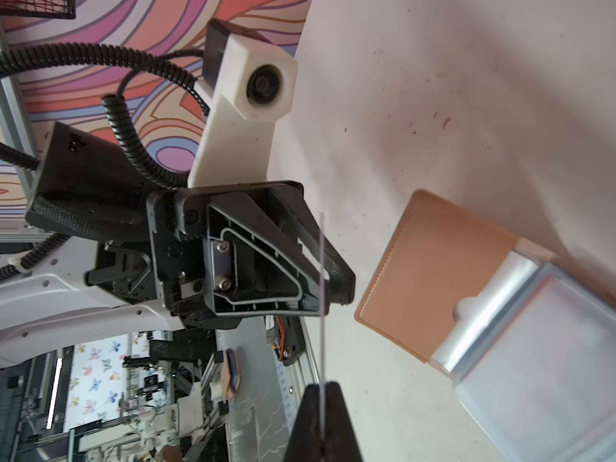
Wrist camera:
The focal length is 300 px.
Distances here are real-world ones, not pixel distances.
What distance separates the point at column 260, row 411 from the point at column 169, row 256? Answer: Around 471 millimetres.
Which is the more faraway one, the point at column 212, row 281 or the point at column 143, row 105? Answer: The point at column 143, row 105.
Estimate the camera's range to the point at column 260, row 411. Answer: Around 552 millimetres.
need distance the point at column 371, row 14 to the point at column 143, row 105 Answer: Around 415 millimetres.
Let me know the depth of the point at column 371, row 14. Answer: Around 287 millimetres.
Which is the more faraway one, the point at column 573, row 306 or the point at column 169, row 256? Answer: The point at column 169, row 256.
